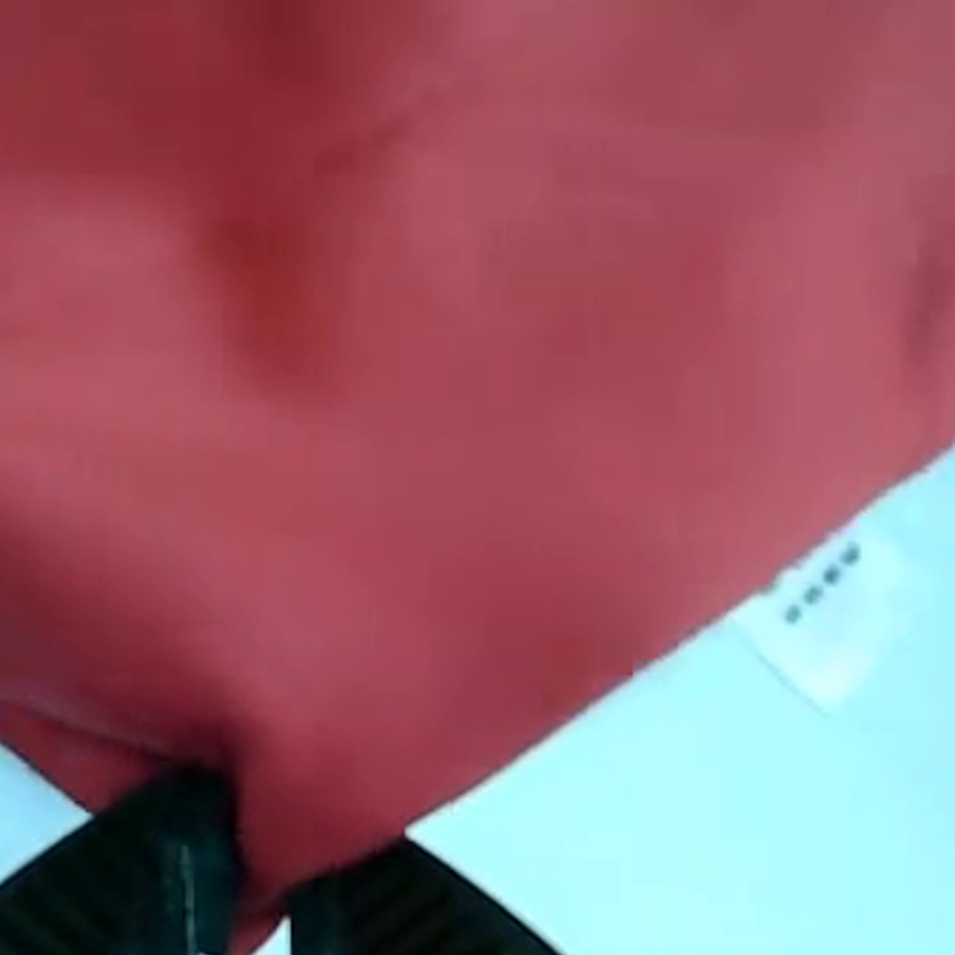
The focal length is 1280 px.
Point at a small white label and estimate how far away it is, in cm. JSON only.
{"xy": [819, 614], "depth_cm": 14.6}
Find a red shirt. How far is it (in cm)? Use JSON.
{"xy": [374, 315], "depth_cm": 12.3}
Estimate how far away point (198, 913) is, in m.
0.120
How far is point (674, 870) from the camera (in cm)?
16.2
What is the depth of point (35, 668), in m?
0.129
